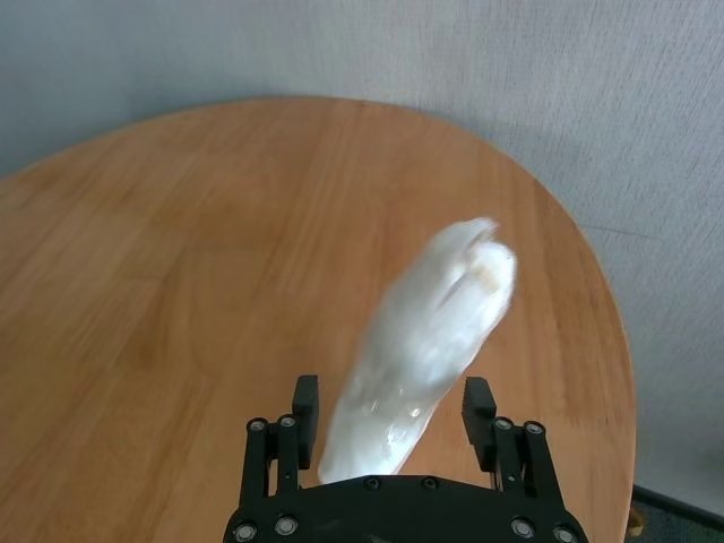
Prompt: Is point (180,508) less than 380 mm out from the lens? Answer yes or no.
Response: Yes

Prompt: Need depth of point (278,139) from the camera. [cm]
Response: It's 44.9 cm away.

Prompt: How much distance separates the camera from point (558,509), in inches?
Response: The camera is 4.2 in from point (558,509).

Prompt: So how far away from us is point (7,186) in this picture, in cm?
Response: 45.0 cm, roughly.

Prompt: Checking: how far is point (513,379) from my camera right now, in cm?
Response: Close to 24.6 cm.

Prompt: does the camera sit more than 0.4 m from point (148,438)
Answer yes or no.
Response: No

